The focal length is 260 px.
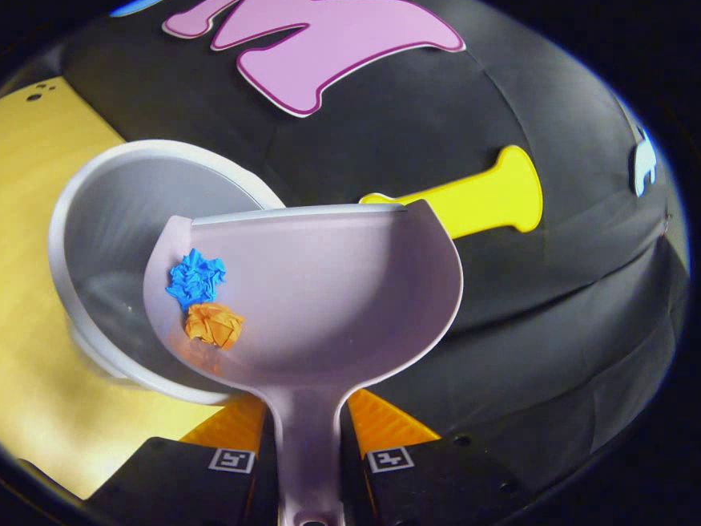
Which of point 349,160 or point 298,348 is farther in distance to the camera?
point 349,160

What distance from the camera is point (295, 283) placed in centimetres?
16.0

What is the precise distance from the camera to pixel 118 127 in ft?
0.734

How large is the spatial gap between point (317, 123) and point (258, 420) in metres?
0.328

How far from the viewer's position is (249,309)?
0.150 meters

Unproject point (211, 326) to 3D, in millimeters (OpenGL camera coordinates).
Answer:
(-85, -45, -137)

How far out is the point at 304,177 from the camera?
0.316 meters

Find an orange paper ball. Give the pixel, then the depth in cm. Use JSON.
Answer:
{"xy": [214, 324], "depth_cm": 13.8}

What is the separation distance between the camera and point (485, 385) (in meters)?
0.520

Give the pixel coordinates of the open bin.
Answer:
(113, 220)

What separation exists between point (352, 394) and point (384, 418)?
1.05 inches

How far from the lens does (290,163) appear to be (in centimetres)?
30.2

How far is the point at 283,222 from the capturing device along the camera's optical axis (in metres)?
0.176

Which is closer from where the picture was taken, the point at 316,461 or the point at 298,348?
the point at 316,461

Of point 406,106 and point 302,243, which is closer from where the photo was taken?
point 302,243

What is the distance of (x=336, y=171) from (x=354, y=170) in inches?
0.90

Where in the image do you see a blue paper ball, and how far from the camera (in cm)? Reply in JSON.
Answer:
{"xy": [196, 277], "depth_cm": 14.7}

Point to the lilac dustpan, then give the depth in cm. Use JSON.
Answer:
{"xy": [337, 291], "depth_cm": 16.1}

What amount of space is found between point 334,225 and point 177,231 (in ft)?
0.384

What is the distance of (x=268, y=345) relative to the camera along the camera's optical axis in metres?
0.142

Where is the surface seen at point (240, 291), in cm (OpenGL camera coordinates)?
(-7.1, -2.1, -15.4)
